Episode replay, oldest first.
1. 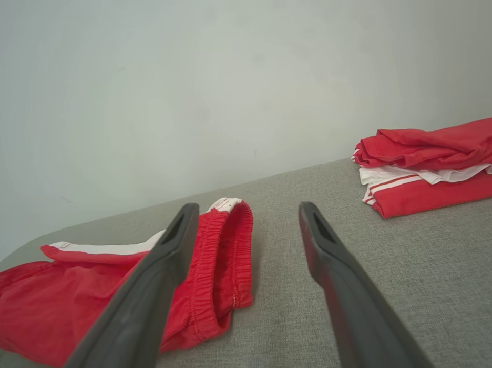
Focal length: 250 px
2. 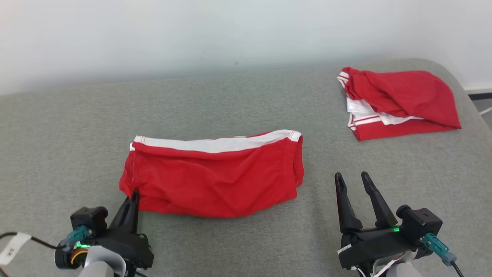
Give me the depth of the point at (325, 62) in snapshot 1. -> about 472 mm
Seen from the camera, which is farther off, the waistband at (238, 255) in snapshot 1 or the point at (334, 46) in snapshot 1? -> the point at (334, 46) in snapshot 1
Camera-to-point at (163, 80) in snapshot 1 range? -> about 530 mm
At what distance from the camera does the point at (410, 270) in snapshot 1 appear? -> about 190 mm
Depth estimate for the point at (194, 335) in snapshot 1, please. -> about 181 mm
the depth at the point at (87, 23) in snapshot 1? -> about 503 mm
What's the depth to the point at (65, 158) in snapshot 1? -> about 649 mm
